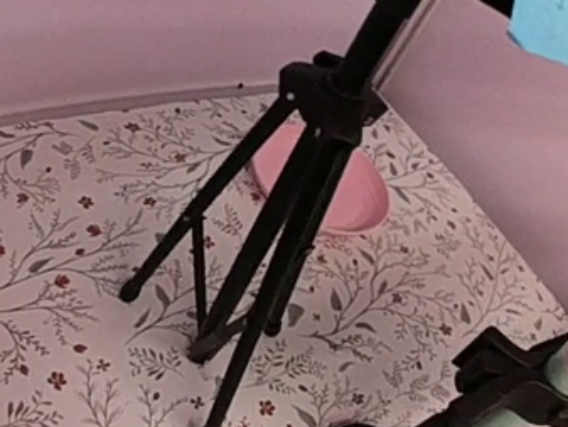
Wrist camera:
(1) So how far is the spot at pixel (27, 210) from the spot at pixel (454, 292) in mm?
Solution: 543
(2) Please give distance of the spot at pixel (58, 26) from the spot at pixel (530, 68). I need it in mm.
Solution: 696
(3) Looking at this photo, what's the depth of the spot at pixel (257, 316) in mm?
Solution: 389
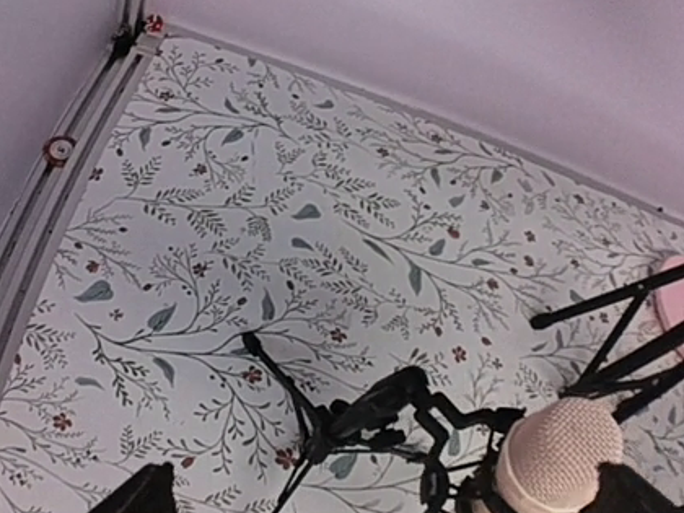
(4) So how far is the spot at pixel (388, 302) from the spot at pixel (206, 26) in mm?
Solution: 417
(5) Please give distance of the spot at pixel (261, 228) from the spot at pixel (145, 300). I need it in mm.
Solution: 136
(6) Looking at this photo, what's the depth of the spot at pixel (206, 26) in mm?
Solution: 655
